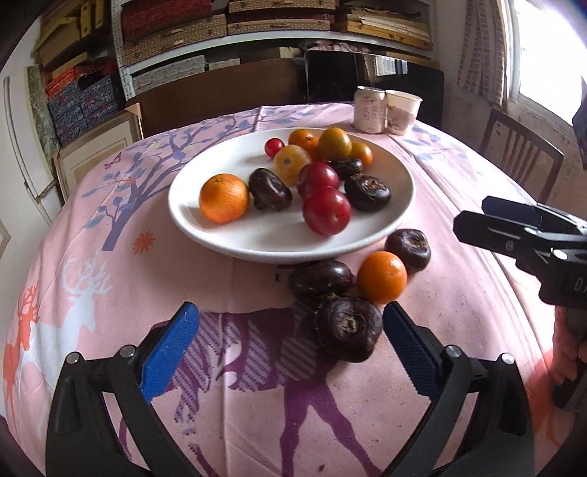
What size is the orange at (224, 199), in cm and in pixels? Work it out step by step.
Physical span ≈ 4.4 cm
Endpoints: (224, 173), (224, 223)
Span in pixels = 223 − 173 = 50 px
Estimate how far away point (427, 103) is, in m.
1.044
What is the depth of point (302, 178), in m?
0.201
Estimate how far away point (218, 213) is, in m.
0.184
